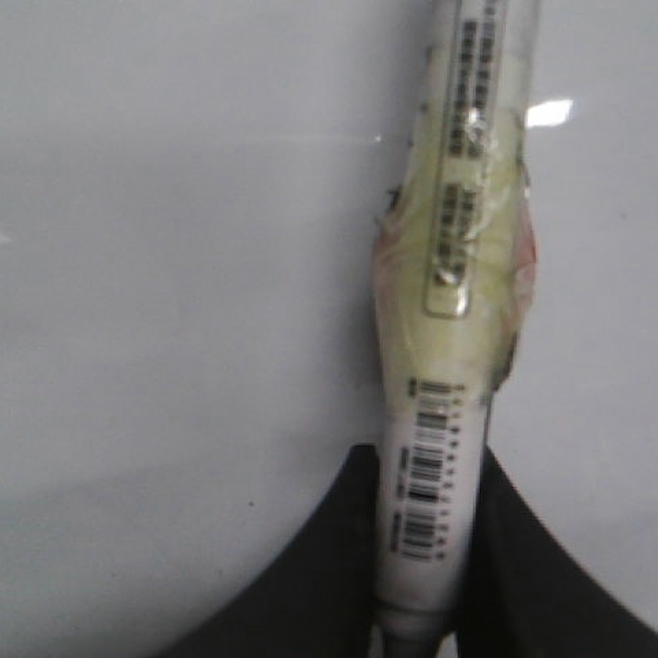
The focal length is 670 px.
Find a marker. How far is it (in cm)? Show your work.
Position in the image: (453, 240)
Opposite edges: (378, 320), (515, 334)
Size in pixels = √((515 − 378)² + (334 − 320)²) = 138 px
Actual size ≈ 1.9 cm
Distance from the camera = focal length × actual size ÷ size in pixels = 670 × 1.9 ÷ 138 = 9.2 cm
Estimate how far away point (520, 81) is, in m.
0.089
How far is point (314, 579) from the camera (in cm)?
7.4
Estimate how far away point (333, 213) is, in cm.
12.4
